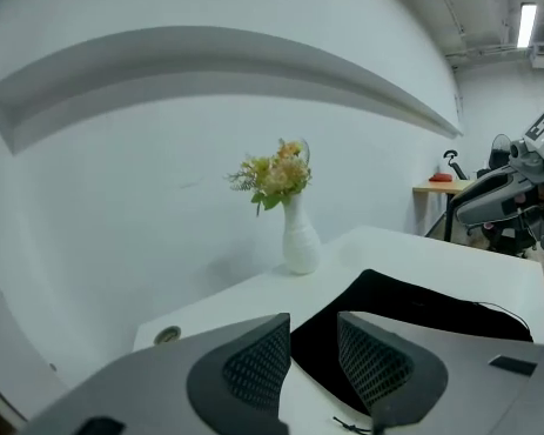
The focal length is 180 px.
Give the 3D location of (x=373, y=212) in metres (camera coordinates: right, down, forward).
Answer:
(0.618, -0.039, 0.978)

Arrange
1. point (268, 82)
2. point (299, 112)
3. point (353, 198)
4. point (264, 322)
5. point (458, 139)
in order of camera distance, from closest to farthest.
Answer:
point (264, 322) < point (268, 82) < point (299, 112) < point (353, 198) < point (458, 139)

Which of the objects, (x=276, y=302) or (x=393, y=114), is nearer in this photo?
(x=276, y=302)

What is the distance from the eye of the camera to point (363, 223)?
948 mm

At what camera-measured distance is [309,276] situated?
41.3cm

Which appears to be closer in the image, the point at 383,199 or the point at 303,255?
the point at 303,255

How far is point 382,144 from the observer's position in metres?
0.961

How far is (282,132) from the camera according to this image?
2.183ft

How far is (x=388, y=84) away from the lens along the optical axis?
76.0 cm

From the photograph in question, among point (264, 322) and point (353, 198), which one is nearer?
point (264, 322)

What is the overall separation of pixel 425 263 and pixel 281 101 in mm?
738

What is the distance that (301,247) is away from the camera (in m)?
0.409

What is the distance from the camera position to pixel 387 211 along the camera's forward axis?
3.467ft

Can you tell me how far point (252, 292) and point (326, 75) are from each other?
965 millimetres

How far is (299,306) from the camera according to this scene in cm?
32.6

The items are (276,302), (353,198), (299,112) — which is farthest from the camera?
(353,198)

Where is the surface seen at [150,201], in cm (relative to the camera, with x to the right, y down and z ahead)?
(-36.7, -5.0, 51.0)

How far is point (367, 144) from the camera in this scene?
2.919 feet

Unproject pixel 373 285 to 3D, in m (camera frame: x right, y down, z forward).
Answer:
(0.198, 0.136, 0.300)

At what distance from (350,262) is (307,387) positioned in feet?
1.042

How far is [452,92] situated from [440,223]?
2.360 metres

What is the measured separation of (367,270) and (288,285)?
7.42 inches

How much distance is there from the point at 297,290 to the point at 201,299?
15.90 inches
